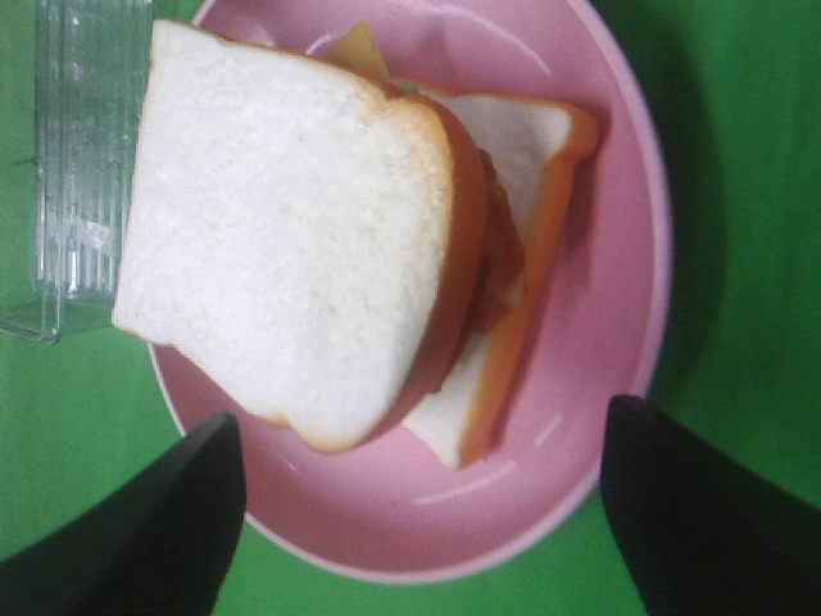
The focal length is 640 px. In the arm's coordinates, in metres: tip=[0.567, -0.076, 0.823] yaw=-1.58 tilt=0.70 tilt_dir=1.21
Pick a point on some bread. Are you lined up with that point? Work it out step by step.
Bread: at (309, 217)
Spot straight below the gripper: (571, 367)
Gap right in the image: about -0.058 m
Gap up in the image: about 0.041 m
Image right, in the arm's axes = (cos(yaw), sin(yaw)) = (cos(-1.58), sin(-1.58)) = (-0.009, -1.000)
Image up, in the arm's axes = (-sin(yaw), cos(yaw)) = (1.000, -0.009)
Move = gap right * image right + gap up * image up = -0.058 * (-0.009, -1.000) + 0.041 * (1.000, -0.009) = (0.042, 0.058) m
New position = tip + move = (0.567, -0.076) + (0.042, 0.058) = (0.609, -0.018) m
Distance to move = sqrt(0.042^2 + 0.058^2) = 0.072 m
Lined up (within 0.02 m)? 0.072 >= 0.02, so no
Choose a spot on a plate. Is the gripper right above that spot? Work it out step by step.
Plate: at (377, 513)
Spot straight below the gripper: (571, 367)
Gap right in the image: about -0.061 m
Gap up in the image: about -0.060 m
Image right, in the arm's axes = (cos(yaw), sin(yaw)) = (cos(-1.58), sin(-1.58)) = (-0.009, -1.000)
Image up, in the arm's axes = (-sin(yaw), cos(yaw)) = (1.000, -0.009)
Move = gap right * image right + gap up * image up = -0.061 * (-0.009, -1.000) + (-0.060) * (1.000, -0.009) = (-0.059, 0.062) m
New position = tip + move = (0.567, -0.076) + (-0.059, 0.062) = (0.508, -0.014) m
Distance to move = sqrt((-0.059)^2 + 0.062^2) = 0.086 m
Lined up (within 0.02 m)? 0.086 >= 0.02, so no
